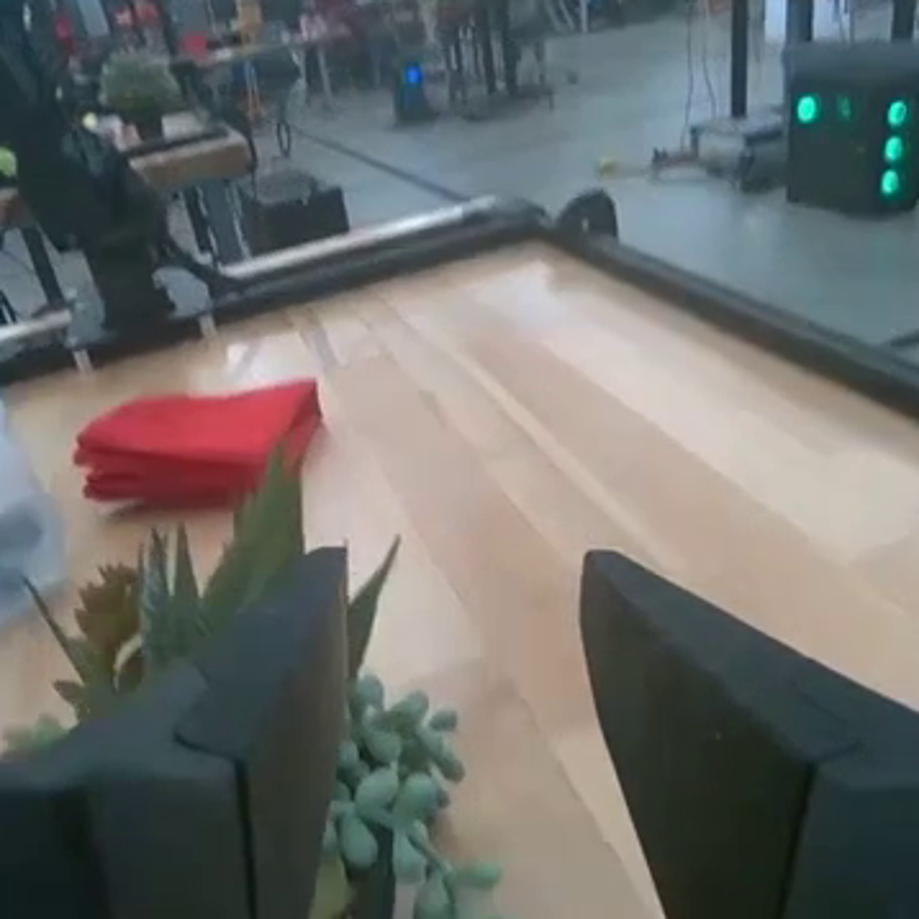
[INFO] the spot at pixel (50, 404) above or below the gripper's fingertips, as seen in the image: above
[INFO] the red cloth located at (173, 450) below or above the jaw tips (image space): above
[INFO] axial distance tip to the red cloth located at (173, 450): 13.4 inches
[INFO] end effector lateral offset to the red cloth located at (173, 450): 5.4 inches left
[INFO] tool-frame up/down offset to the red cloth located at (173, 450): 4.1 inches down
